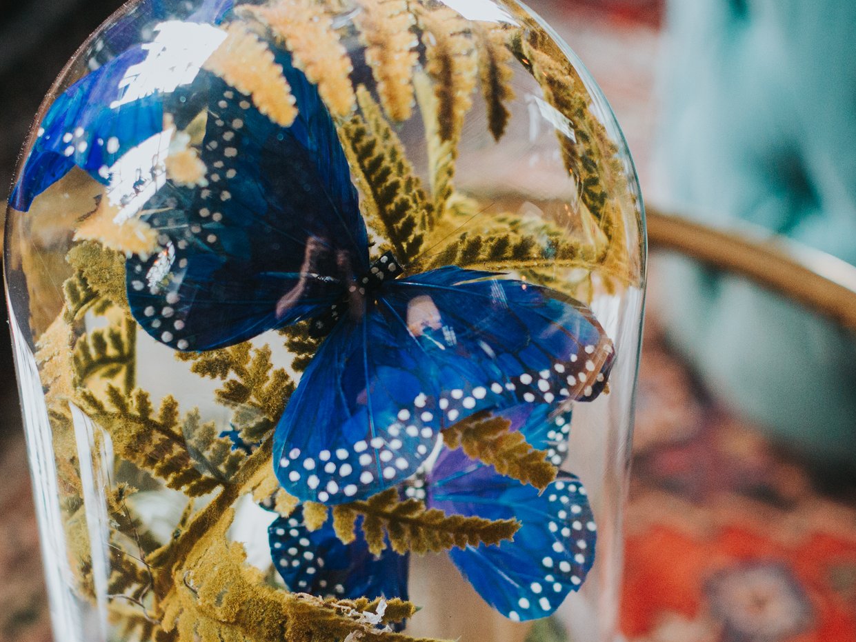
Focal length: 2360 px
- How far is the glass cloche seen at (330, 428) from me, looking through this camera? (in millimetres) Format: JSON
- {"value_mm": 451}
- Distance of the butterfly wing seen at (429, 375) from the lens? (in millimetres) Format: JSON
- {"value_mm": 455}
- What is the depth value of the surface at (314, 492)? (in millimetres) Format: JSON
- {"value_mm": 455}
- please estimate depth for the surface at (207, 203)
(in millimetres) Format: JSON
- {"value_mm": 452}
